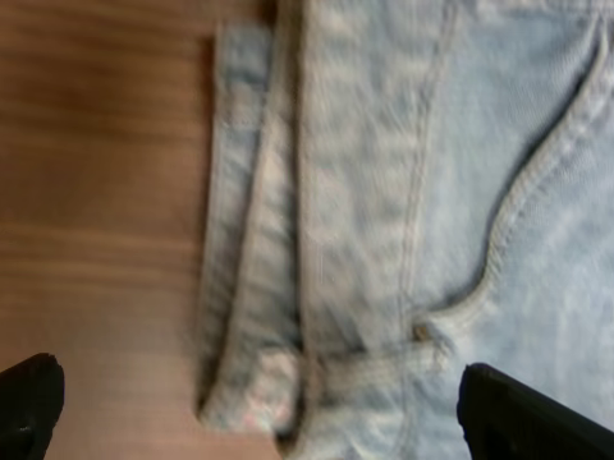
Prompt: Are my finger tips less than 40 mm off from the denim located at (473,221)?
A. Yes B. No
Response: B

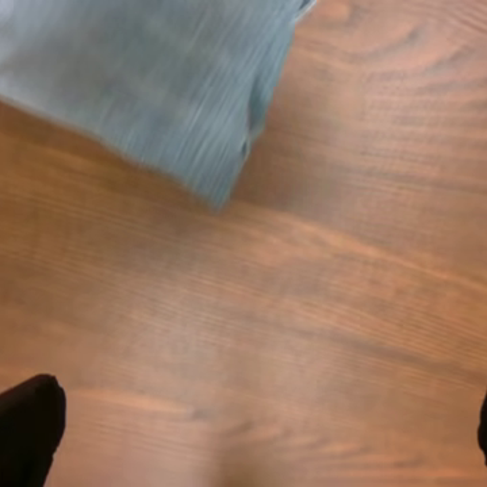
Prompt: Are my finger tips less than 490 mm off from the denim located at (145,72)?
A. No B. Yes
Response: B

